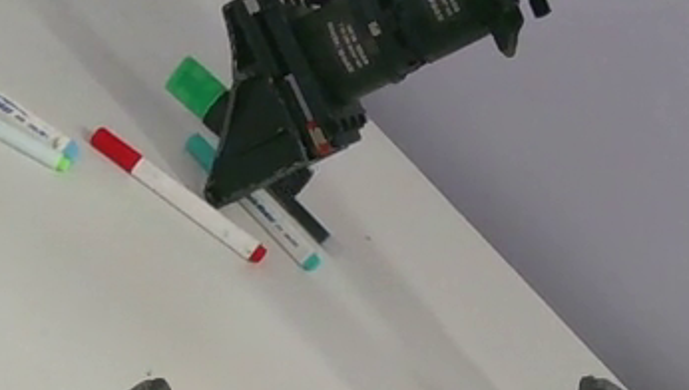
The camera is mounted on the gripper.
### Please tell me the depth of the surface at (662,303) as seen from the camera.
29.6 inches

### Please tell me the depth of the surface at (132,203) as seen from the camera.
19.6 inches

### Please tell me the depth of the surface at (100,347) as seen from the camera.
15.6 inches

